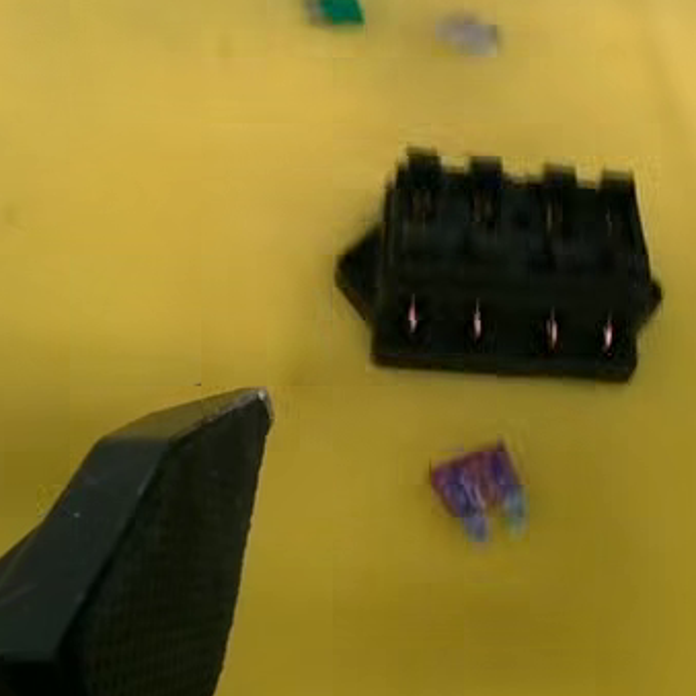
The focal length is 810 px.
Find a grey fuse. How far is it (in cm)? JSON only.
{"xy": [465, 31], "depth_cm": 28.0}
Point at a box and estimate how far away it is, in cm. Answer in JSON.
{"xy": [508, 269], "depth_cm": 19.0}
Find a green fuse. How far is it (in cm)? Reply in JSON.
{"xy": [333, 5], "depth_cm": 27.4}
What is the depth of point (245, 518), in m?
0.096
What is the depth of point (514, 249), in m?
0.193
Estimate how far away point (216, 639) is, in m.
0.083
